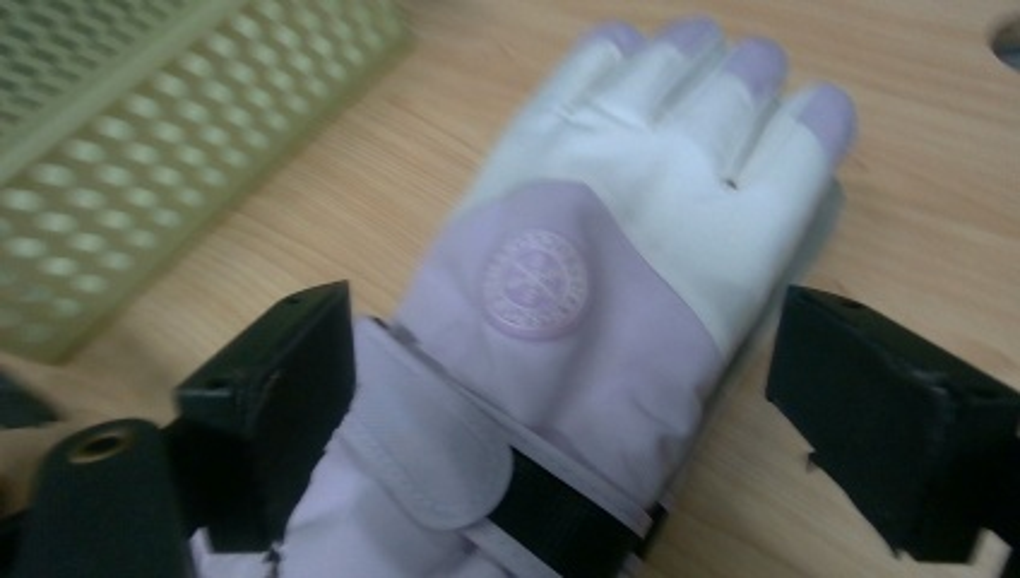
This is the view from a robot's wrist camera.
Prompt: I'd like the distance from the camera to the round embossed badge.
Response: 13.4 cm.

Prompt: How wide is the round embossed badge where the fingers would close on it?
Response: 2.7 cm.

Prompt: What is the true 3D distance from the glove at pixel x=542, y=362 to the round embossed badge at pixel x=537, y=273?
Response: 2.3 cm.

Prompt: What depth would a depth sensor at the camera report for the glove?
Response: 12.9 cm.

